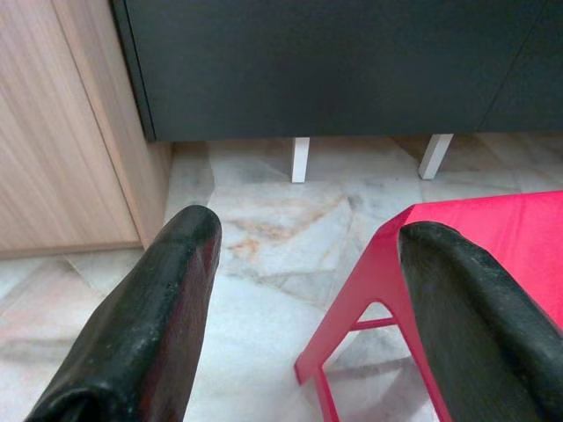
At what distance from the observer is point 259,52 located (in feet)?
2.211

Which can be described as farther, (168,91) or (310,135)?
(310,135)

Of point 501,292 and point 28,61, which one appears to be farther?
point 28,61

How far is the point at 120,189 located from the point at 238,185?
1.395 feet

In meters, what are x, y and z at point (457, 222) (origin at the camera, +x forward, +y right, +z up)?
(0.336, 0.169, -0.012)

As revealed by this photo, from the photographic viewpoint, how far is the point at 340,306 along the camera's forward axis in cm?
46.1

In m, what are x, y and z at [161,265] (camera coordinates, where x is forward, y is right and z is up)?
(0.069, -0.023, -0.011)

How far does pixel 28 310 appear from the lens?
0.728 meters

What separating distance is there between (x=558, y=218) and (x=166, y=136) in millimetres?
695

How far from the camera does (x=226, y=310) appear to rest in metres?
0.752

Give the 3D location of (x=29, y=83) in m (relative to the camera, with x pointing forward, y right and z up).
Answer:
(0.487, -0.340, 0.174)

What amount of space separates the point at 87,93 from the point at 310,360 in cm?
53.3

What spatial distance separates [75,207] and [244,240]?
37.8 cm

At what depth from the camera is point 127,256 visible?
83.1cm

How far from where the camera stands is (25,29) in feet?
1.443

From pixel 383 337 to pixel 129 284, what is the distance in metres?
0.747

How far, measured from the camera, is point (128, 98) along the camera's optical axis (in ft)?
2.173

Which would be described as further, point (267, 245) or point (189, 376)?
point (267, 245)

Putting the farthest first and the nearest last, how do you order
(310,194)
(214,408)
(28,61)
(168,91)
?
(310,194)
(168,91)
(214,408)
(28,61)

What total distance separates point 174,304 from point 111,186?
63.9cm

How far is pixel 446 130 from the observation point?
2.845 ft

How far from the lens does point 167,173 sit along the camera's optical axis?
99.4 centimetres

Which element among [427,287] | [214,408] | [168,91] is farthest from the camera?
[168,91]
